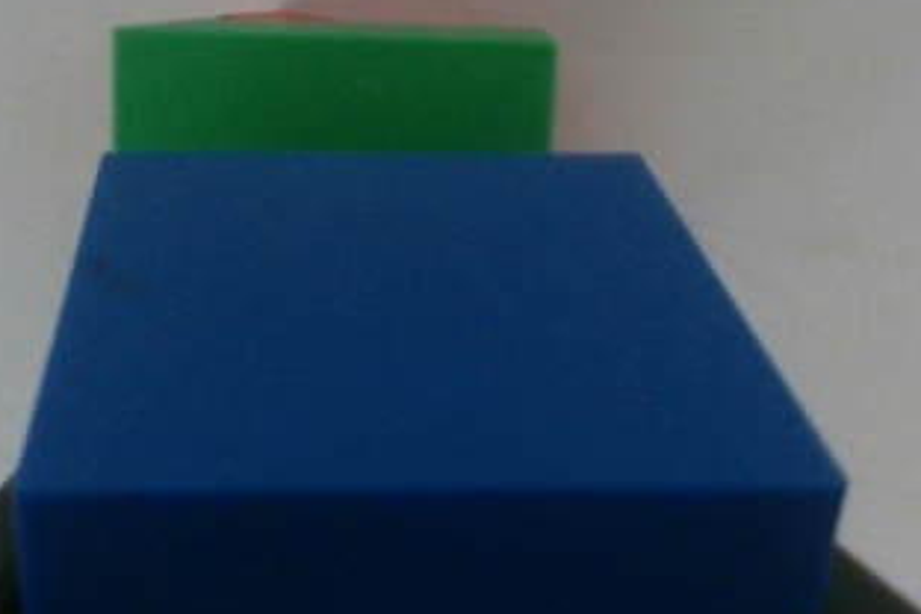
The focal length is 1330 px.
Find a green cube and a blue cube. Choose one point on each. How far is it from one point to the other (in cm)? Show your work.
Green cube: at (332, 90), depth ≈ 15.9 cm
Blue cube: at (420, 426), depth ≈ 8.4 cm
Offset across the image ≈ 2.8 cm
Depth offset = 15.9 − 8.4 = 7.5 cm
Total distance = √(offset across the image² + depth offset²) = √(2.8² + 7.5²) = 8.0 cm
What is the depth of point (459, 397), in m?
0.087
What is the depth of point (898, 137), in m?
0.240
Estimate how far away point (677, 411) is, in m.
0.088
